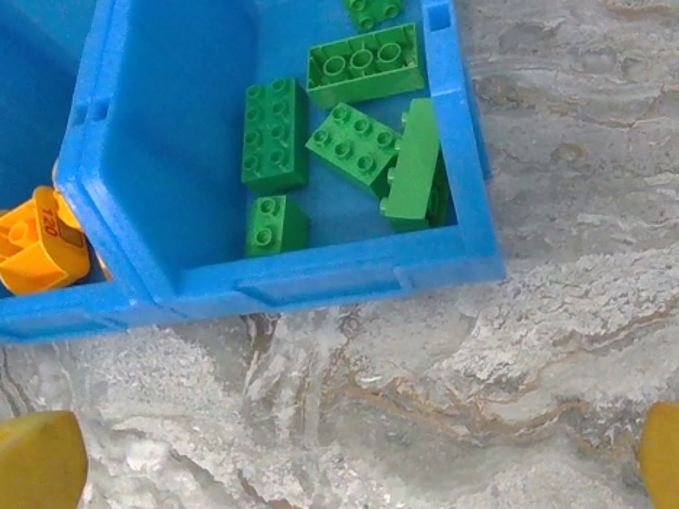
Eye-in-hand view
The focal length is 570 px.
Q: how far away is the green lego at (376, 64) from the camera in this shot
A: 31.7 cm.
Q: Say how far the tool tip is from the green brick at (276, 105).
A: 25.0 cm.
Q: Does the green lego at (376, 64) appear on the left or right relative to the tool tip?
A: Right.
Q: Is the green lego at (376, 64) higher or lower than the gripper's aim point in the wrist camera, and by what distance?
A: 1.6 cm up.
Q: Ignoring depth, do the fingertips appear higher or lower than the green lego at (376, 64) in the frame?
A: Lower.
